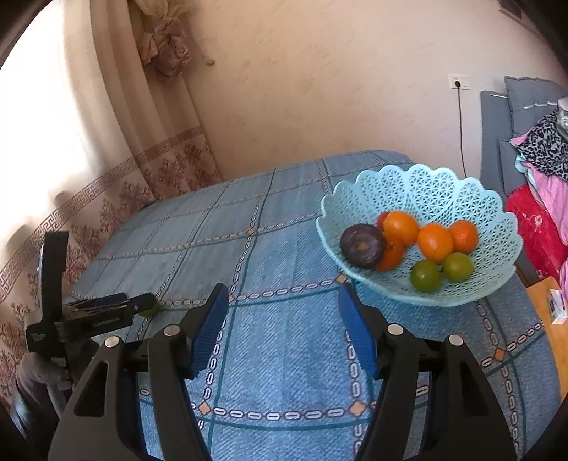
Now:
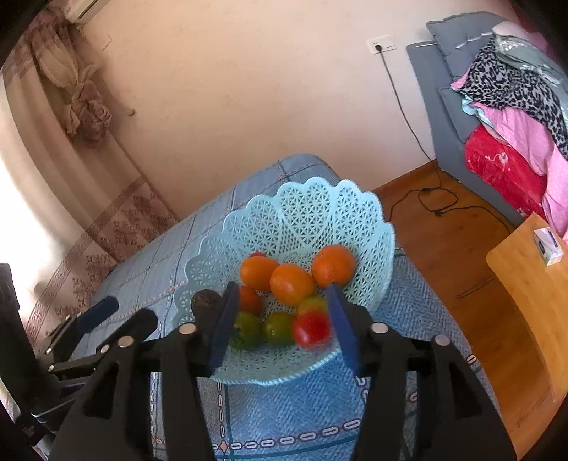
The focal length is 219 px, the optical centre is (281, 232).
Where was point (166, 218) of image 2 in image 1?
[211, 175]
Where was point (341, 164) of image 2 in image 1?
hidden
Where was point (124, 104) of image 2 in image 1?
[205, 52]
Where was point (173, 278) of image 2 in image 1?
[256, 221]
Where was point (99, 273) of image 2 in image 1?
[132, 204]
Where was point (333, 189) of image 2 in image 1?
[459, 181]
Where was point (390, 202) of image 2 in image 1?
hidden
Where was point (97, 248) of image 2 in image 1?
[139, 178]
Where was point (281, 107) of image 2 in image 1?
[358, 107]
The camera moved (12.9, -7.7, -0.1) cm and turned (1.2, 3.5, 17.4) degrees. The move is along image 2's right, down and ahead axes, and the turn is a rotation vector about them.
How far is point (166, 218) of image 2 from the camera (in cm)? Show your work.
Same point in image 1: (211, 175)
Lens distortion: too large to triangulate
Estimated depth: about 118.5 cm
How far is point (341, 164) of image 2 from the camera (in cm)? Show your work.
Same point in image 1: hidden, so can't triangulate
Estimated depth: about 117.7 cm
